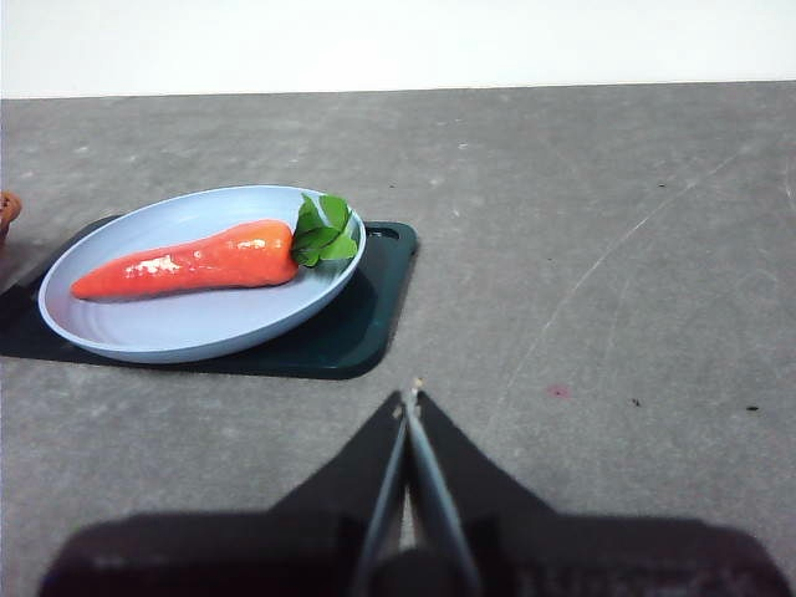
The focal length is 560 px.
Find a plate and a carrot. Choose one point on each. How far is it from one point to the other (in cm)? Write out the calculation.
Plate: at (205, 323), depth ≈ 33.6 cm
Carrot: at (253, 254), depth ≈ 34.0 cm
Gap in the image plane ≈ 5.0 cm
Depth gap = 34.0 − 33.6 = 0.4 cm
Distance = √(gap in the image plane² + depth gap²) = √(5.0² + 0.4²) = 5.0 cm
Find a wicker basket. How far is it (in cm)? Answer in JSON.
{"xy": [13, 205], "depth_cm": 36.5}
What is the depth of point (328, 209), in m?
0.353
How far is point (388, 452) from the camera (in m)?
0.097
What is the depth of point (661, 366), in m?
0.292
